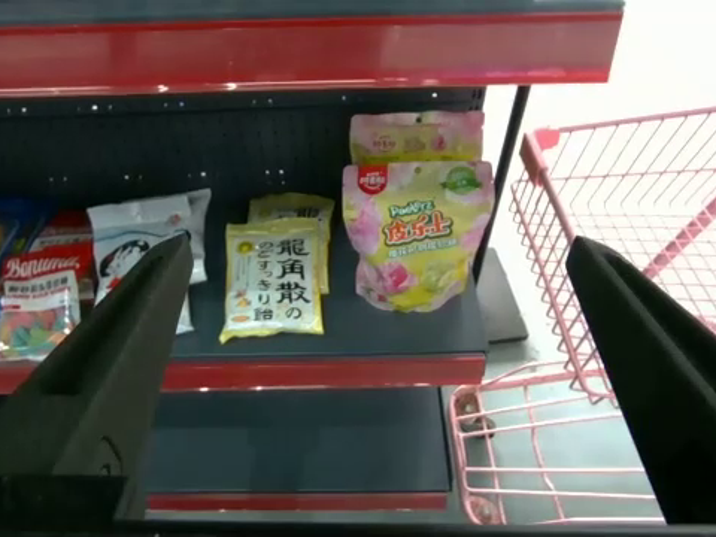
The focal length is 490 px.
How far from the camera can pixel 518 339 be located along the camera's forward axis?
1.205 meters

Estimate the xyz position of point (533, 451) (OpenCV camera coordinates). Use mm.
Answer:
(376, 397, 1071)

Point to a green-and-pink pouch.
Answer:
(416,223)

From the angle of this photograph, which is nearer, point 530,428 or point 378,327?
point 378,327

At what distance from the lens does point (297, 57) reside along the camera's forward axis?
0.282 metres

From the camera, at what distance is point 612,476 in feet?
3.444

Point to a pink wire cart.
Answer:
(677, 223)

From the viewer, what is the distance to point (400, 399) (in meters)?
1.014

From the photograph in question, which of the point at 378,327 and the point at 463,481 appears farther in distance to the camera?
the point at 463,481

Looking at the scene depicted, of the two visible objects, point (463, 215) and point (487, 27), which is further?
point (463, 215)

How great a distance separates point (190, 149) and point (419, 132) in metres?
0.346

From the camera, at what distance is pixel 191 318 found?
629mm

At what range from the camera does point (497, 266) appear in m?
1.321

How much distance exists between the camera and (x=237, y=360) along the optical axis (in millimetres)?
602

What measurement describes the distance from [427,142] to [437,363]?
0.274m

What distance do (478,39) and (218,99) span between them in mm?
475

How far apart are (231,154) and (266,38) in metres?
0.468

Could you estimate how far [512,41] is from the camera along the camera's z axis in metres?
0.289

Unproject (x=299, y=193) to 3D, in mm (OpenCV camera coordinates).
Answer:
(-94, -117, 757)
